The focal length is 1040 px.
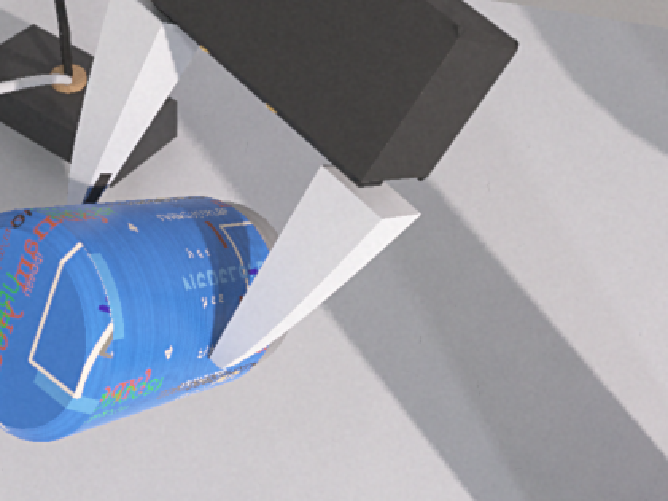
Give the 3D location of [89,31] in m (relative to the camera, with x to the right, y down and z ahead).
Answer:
(-0.177, -0.159, 0.740)

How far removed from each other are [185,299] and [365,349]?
0.718 ft

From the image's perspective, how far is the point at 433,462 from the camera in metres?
0.528

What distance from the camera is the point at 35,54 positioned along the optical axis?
66.3cm

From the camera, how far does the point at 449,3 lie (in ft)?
1.063

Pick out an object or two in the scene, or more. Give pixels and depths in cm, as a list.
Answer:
- jar (100, 309): 33.3 cm

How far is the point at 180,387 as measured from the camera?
0.384 metres

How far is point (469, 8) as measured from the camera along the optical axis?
0.339 meters

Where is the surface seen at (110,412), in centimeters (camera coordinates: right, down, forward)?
(-7.6, 5.5, 35.4)

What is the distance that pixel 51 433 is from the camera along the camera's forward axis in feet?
1.145

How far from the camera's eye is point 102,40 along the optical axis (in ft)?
1.258

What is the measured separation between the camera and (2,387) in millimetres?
355
